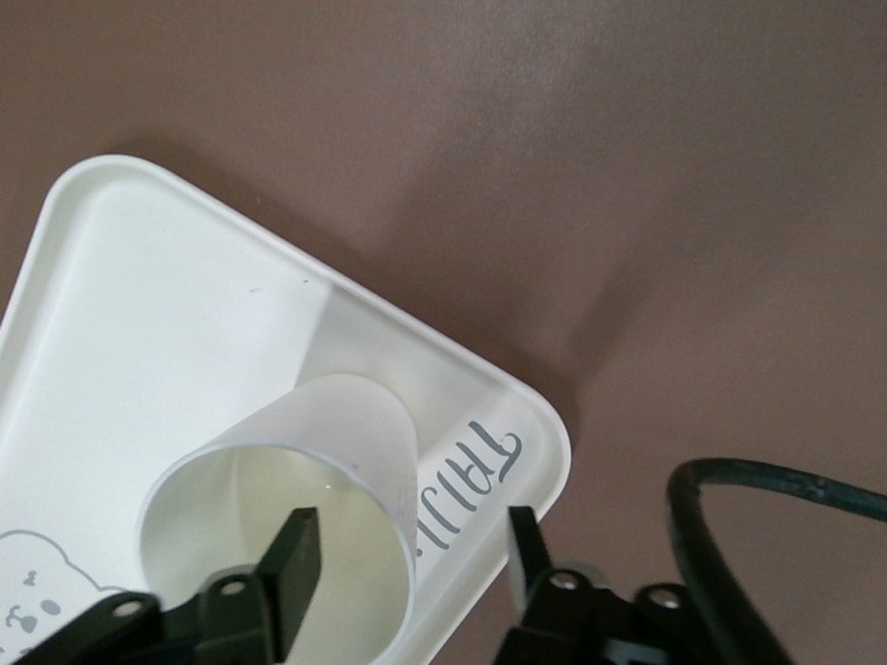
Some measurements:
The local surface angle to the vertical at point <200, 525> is 0°.
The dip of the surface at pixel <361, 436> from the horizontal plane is 83°.
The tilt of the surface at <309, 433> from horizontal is 84°.
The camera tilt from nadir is 15°.
